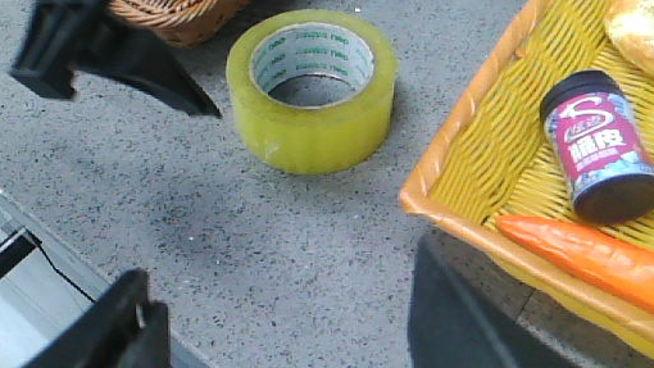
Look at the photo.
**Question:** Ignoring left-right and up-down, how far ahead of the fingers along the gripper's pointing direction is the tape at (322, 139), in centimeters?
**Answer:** approx. 26.3 centimeters

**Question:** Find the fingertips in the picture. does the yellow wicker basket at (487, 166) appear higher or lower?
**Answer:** higher

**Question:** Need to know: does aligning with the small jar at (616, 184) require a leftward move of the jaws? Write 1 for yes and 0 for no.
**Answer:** 0

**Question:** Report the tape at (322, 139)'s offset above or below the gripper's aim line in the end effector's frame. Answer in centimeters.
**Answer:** down 6.5 centimeters

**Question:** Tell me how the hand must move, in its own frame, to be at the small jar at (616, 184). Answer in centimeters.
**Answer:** right 17.5 centimeters, then down 6.9 centimeters, then forward 20.7 centimeters

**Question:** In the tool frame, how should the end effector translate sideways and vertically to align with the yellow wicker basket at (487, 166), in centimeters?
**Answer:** right 11.9 centimeters, then down 7.2 centimeters

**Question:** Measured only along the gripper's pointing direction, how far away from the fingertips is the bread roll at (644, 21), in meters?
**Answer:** approx. 0.322 meters

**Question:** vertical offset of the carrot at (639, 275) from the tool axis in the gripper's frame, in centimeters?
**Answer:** down 10.0 centimeters

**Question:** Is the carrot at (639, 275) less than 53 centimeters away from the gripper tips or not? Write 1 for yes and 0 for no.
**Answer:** 1

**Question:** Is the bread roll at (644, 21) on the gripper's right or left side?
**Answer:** right

